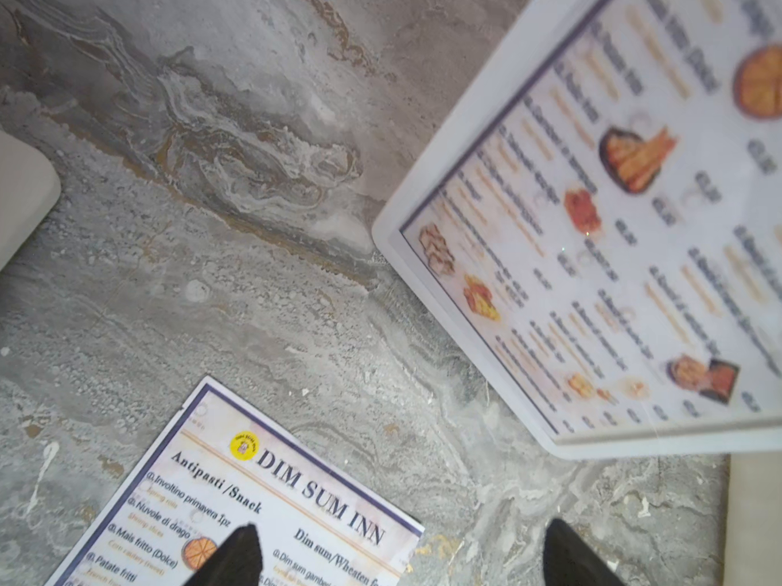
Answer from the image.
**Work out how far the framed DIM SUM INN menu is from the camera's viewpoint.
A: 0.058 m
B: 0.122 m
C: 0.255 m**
B

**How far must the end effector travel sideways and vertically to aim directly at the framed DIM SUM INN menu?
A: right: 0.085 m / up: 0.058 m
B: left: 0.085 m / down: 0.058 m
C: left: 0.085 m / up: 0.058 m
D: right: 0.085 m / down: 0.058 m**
A

